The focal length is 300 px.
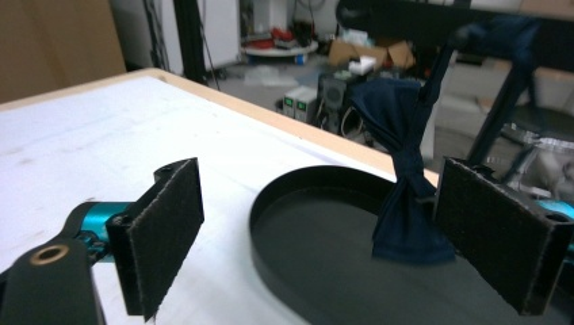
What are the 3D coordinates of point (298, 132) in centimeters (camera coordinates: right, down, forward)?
(1.8, -4.5, 43.9)

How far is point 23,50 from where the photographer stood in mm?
1367

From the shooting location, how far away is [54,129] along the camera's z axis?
41.6cm

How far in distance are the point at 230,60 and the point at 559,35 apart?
239.0 centimetres

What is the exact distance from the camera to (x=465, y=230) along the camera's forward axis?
0.290ft

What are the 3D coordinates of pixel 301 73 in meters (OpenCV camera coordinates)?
(0.126, -0.763, 2.544)

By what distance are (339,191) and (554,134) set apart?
3.138 feet

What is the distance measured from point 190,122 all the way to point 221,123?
47 mm

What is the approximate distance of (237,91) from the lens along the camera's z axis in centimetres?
218.2

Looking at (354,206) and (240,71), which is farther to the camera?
(240,71)

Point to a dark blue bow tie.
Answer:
(398,183)

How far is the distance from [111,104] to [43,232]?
0.284 meters

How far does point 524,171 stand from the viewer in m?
1.158

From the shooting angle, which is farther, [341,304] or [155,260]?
[341,304]

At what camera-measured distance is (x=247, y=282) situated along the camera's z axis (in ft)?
0.737

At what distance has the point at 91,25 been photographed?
1.536m

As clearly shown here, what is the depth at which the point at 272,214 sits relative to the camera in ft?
0.946

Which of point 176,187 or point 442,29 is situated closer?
point 176,187
